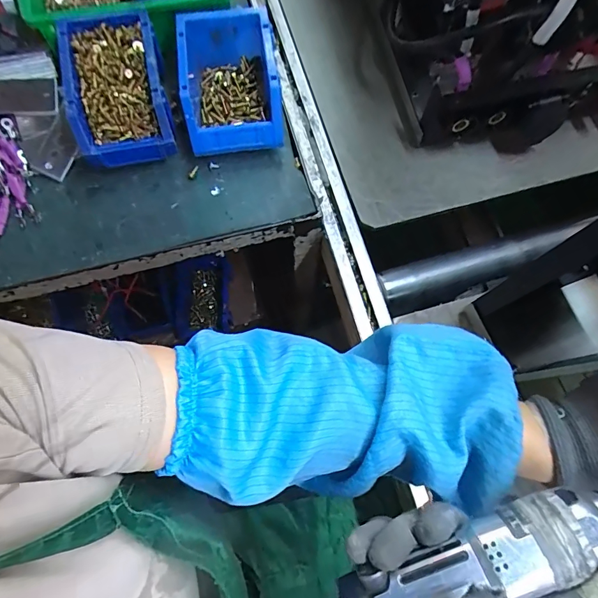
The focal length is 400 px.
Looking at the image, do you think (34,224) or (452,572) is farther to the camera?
(34,224)

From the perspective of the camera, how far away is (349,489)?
0.273 meters

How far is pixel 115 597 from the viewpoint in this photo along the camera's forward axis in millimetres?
197

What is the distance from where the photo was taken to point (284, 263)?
87.6 cm

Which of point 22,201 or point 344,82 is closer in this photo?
point 22,201

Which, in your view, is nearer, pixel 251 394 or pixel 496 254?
pixel 251 394

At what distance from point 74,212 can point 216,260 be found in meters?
0.369

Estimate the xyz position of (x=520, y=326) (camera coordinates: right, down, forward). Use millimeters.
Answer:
(261, 32, 470)

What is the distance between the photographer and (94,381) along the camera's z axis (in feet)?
0.695

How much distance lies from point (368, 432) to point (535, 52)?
0.443 meters

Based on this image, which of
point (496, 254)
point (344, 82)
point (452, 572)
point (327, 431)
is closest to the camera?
point (452, 572)

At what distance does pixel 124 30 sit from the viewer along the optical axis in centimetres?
45.1

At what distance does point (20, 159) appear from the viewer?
1.524 ft

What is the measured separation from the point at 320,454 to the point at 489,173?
43.1cm

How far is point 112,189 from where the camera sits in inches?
18.57

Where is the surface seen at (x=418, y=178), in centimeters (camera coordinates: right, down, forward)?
(15.3, -15.4, 50.6)

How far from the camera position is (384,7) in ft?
1.768

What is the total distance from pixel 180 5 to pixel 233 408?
19.13 inches

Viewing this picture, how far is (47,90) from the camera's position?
47.0 centimetres

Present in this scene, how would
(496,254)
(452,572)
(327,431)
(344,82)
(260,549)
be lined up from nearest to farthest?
1. (452,572)
2. (327,431)
3. (260,549)
4. (496,254)
5. (344,82)

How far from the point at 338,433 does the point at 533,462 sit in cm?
12.6

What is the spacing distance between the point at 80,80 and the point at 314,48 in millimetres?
355

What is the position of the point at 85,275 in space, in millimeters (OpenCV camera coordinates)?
(-242, -27, 452)
